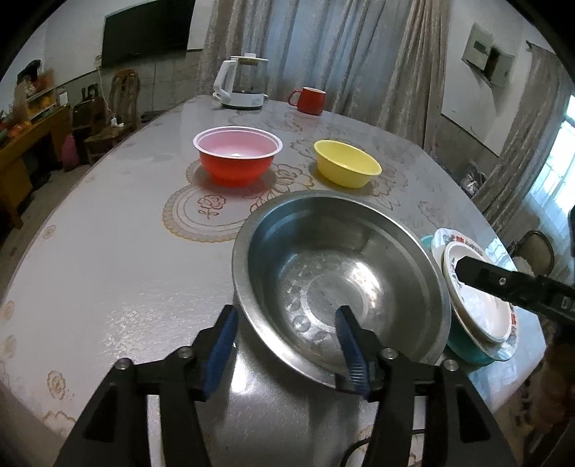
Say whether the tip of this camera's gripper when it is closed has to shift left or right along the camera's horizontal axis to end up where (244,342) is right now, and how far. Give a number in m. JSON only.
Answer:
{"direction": "left", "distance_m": 0.030}

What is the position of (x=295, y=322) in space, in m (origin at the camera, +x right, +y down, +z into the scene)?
(0.008, 0.057, 0.169)

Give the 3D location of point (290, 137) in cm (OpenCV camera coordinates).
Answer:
(1.0, -24.7, 43.6)

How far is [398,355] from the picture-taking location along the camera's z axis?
0.232 feet

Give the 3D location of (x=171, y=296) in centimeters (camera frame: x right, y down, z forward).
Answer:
(-9.3, 3.8, 15.9)

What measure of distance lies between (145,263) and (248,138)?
228 mm

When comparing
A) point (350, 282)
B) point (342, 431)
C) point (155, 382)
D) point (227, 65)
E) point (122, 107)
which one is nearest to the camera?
point (155, 382)

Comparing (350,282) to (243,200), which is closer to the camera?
(350,282)

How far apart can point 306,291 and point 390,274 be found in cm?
8.5

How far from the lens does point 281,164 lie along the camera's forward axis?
33.5cm

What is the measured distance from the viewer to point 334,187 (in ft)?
1.05

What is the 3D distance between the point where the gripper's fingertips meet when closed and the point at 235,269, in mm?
38

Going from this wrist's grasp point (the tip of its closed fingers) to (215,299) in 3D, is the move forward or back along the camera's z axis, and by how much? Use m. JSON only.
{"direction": "forward", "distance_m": 0.037}

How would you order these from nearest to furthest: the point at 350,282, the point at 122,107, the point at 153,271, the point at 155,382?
the point at 155,382, the point at 153,271, the point at 350,282, the point at 122,107

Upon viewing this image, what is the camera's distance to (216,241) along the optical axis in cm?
20.6

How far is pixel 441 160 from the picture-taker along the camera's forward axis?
75.82 inches

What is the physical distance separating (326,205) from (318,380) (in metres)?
0.15

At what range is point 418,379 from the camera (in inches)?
2.40

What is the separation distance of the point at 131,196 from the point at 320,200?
0.755ft

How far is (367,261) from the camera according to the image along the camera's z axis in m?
0.21

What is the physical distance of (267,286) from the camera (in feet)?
0.56

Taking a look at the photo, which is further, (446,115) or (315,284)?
(446,115)

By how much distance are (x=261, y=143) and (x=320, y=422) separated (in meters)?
0.33

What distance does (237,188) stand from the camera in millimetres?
270

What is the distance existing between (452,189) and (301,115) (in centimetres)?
51.8

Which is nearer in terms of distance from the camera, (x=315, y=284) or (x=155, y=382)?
(x=155, y=382)

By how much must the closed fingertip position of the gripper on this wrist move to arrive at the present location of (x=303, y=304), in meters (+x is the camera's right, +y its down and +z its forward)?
(0.015, 0.011, 0.050)
